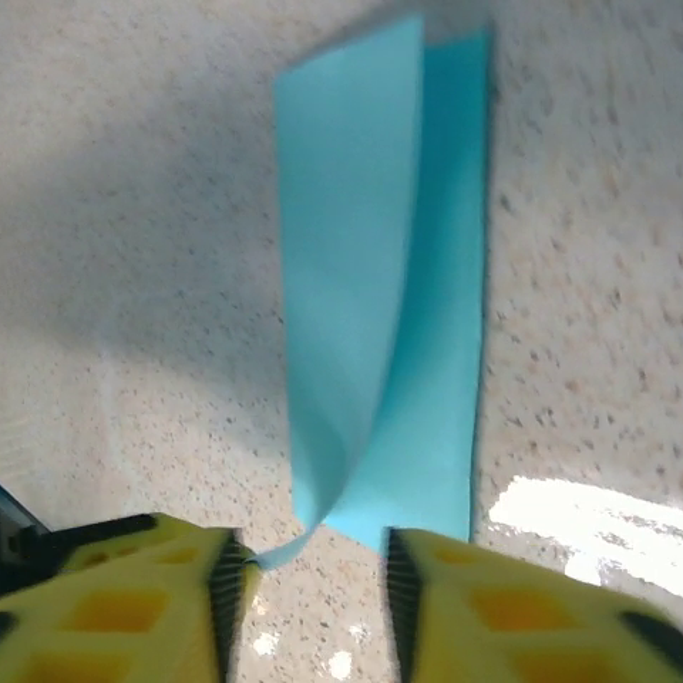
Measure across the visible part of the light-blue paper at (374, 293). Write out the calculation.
Real size ≈ 19.7 cm
Opposite edges: (365, 543), (385, 29)
Size in the image = √((385 − 365)² + (543 − 29)²) = 514 px
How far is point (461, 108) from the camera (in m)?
0.171
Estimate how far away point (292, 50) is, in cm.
21.6
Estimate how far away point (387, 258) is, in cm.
20.2
